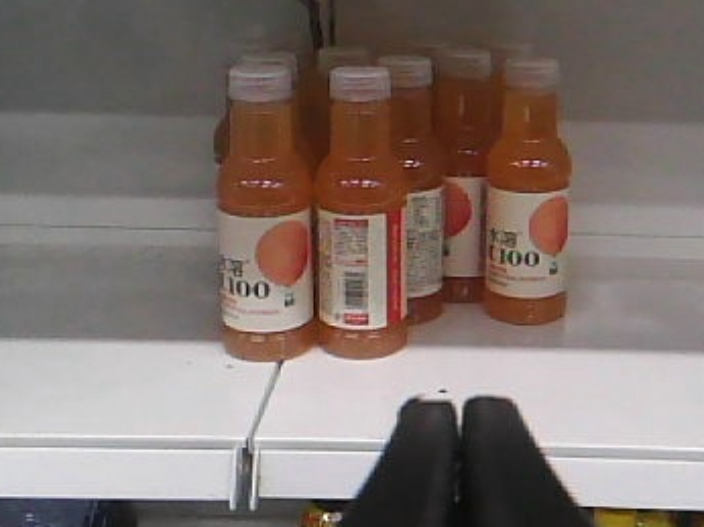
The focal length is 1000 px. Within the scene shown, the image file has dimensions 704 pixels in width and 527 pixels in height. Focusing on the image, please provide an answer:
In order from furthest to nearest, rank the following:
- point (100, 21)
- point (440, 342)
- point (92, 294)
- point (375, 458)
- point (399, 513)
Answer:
point (100, 21) → point (92, 294) → point (440, 342) → point (375, 458) → point (399, 513)

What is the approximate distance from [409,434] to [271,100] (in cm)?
56.4

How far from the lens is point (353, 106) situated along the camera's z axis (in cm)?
65.7

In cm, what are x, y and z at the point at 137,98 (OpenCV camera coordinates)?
(-18.5, -14.3, 89.5)

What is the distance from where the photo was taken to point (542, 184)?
28.20 inches

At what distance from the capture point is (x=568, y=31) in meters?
0.839

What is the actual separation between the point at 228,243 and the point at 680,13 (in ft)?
1.416

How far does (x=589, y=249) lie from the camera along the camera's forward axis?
893 millimetres

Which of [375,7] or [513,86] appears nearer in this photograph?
[513,86]

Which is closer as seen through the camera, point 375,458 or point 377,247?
point 375,458

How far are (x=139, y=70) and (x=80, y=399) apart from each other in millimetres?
341

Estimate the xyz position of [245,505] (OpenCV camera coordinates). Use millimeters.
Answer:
(-61, 140, 602)

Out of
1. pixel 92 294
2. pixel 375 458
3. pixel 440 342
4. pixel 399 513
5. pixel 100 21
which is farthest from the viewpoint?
pixel 100 21

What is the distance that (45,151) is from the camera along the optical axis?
3.004 feet

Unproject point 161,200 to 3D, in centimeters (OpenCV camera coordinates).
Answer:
(-16.8, -5.7, 91.9)

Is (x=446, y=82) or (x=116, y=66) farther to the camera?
(x=116, y=66)

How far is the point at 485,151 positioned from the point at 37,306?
35.9 centimetres

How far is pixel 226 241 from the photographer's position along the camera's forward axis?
2.237ft

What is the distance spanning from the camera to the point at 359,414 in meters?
0.630

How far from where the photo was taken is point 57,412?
0.643 metres

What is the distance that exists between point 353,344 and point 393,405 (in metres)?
0.071

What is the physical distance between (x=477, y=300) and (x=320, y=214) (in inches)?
6.96

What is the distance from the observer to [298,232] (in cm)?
67.6
